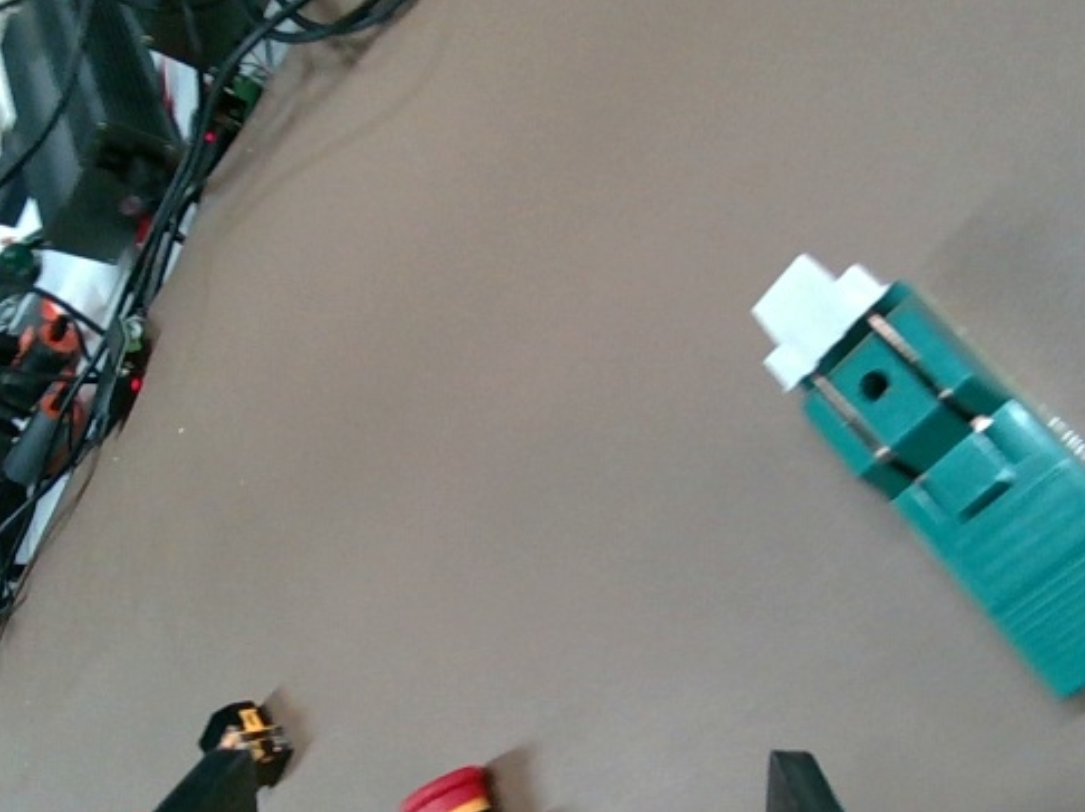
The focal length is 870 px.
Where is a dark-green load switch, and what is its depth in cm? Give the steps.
Position in the image: (1007, 500)
Edge pixels: (914, 524), (1033, 413)
Size in the image = sqrt((1033 - 914)^2 + (524 - 413)^2) = 163 px
True size ≈ 4.2 cm
Depth = focal length * true size / size in the image = 870 * 4.2 / 163 = 22.4 cm
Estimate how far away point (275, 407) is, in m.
0.516
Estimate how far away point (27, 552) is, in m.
0.775
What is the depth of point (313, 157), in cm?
50.5
